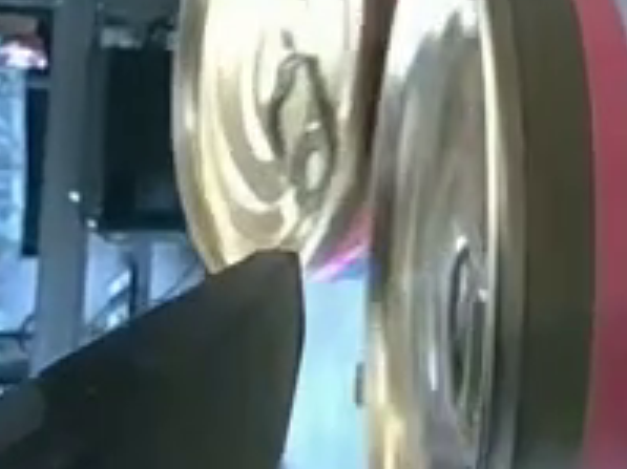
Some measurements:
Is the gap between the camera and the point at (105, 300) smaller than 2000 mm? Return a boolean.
False

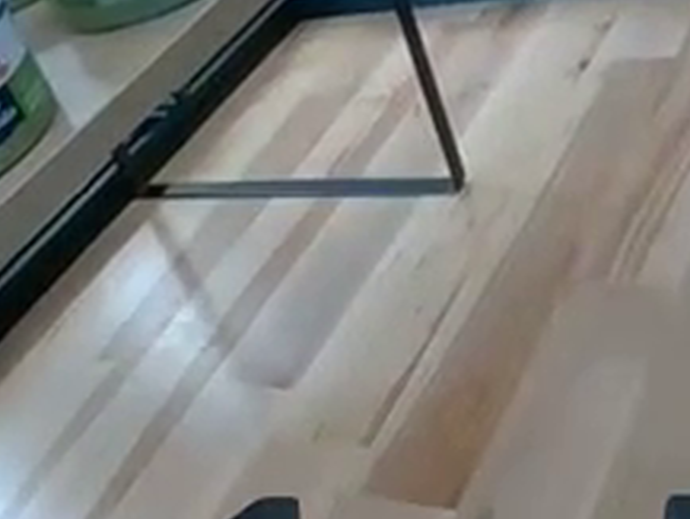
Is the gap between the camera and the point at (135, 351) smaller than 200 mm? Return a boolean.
False

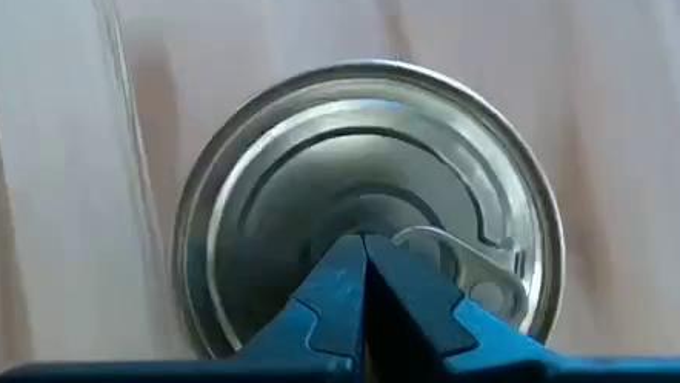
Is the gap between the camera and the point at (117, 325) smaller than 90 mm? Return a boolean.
False

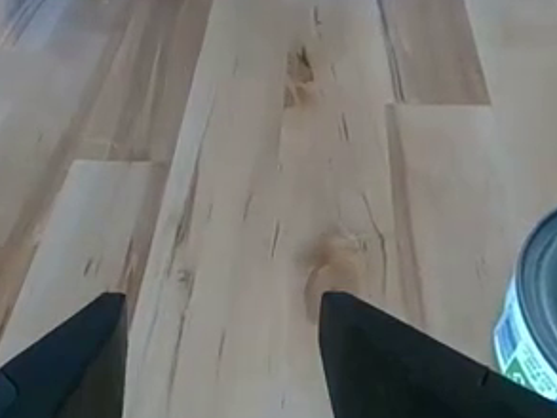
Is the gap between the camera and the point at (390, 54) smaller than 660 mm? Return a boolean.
True

